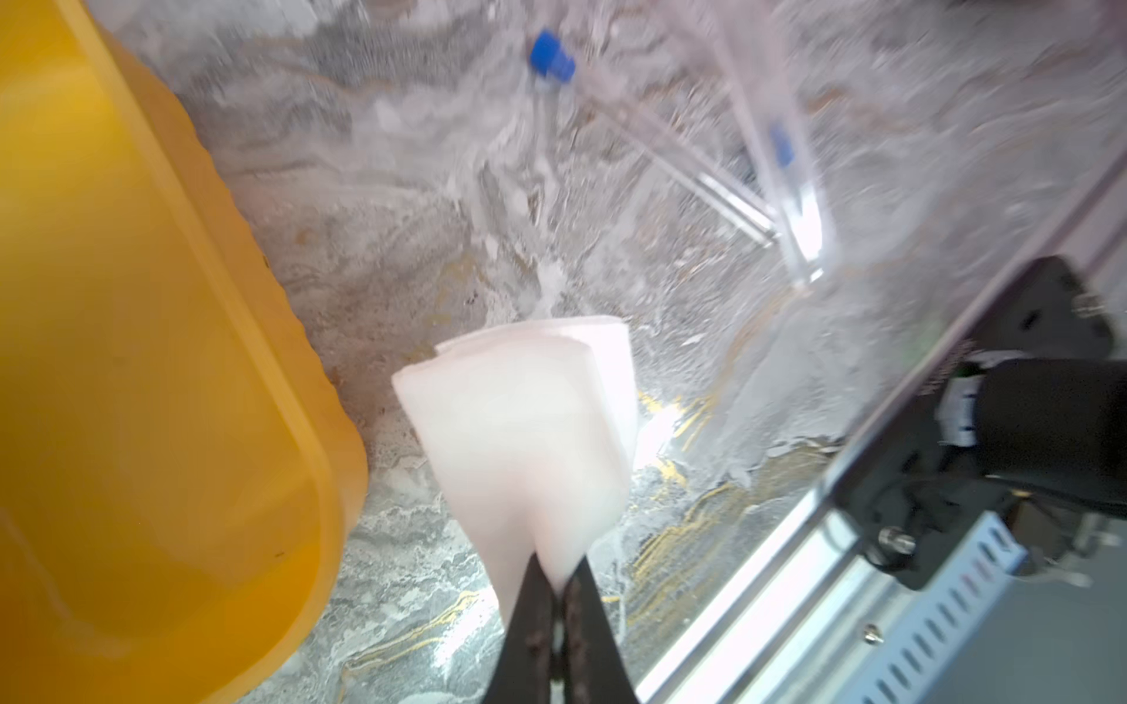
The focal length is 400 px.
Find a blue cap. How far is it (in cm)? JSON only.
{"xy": [552, 58], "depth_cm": 18.9}
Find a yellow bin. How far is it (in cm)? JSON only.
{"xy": [153, 366], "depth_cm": 17.0}
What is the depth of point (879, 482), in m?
0.215
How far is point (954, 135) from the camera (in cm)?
23.5
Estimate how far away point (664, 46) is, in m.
0.209
